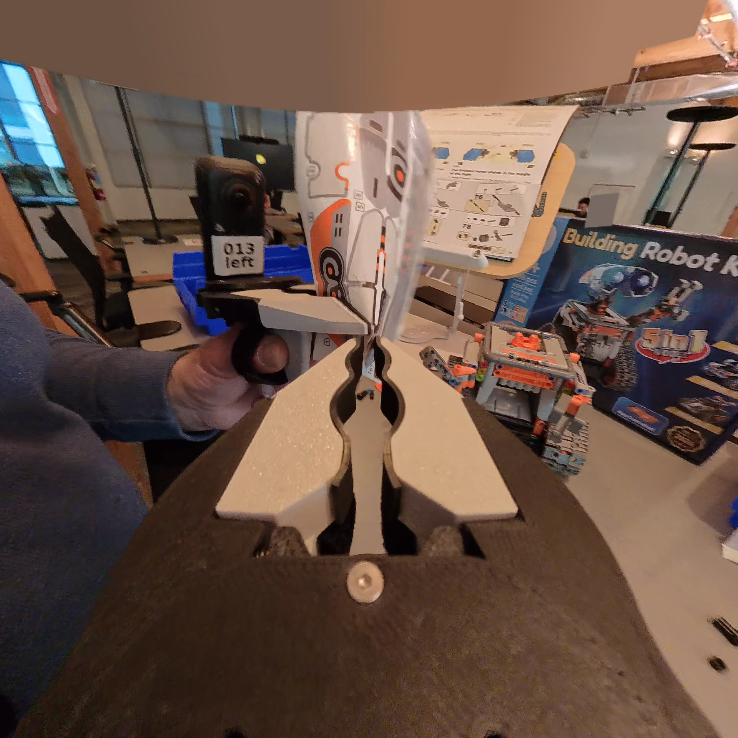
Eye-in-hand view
pixel (551, 416) camera distance ... 264 millimeters
pixel (501, 460) camera distance ... 75 millimeters
pixel (737, 699) camera distance ... 192 millimeters
pixel (396, 444) camera distance ... 79 millimeters
pixel (477, 476) camera distance ... 71 millimeters
pixel (538, 399) camera distance ... 342 millimeters
sensor-to-pixel (83, 580) distance ... 151 millimeters
pixel (538, 399)–pixel (551, 416) distance ... 84 millimeters
